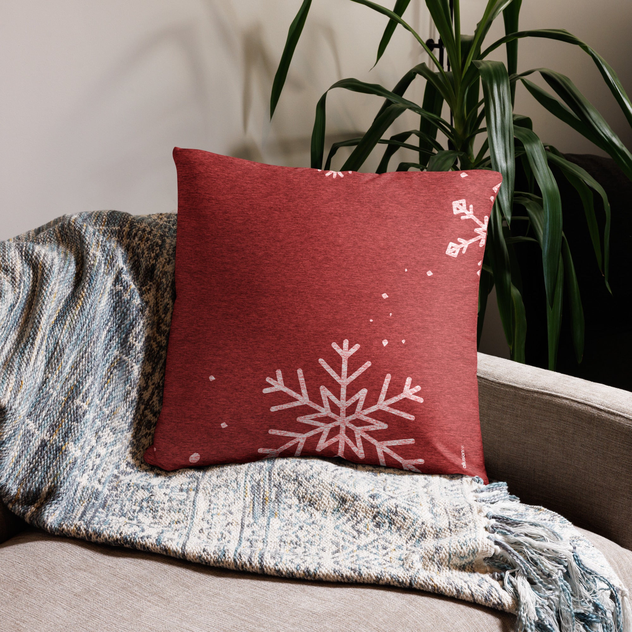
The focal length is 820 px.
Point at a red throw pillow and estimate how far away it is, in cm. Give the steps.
Location: (324, 317)
Edges: (170, 337), (476, 294)
Size in pixels = sqrt((476 - 170)**2 + (337 - 294)**2) = 309 px
Physical size ~ 43.4 cm
Depth = focal length * physical size / size in pixels = 820 * 43.4 / 309 = 115.2 cm
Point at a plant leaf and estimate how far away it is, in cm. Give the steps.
Location: (548, 206)
Edges: (532, 132), (551, 304)
Size in pixels = sqrt((551 - 532)**2 + (304 - 132)**2) = 173 px
Physical size ~ 28.4 cm
Depth = focal length * physical size / size in pixels = 820 * 28.4 / 173 = 134.6 cm
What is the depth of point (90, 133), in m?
1.51
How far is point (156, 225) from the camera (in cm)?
129.8
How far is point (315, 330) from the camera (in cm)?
113.1
